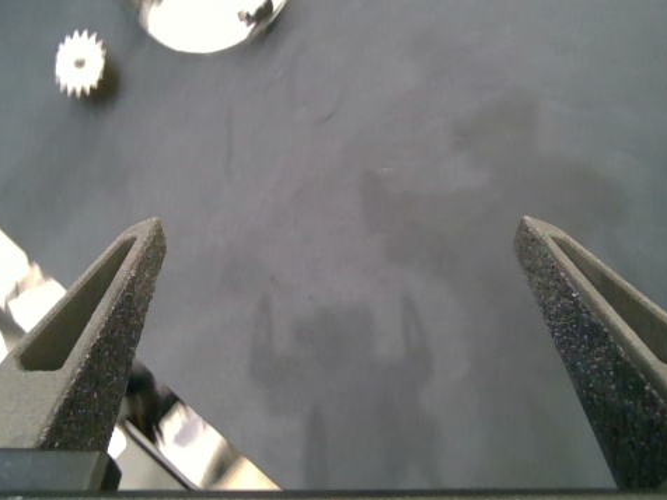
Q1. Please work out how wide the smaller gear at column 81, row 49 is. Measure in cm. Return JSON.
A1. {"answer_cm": 3.8}

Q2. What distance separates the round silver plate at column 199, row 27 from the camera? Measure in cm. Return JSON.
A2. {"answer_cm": 36.7}

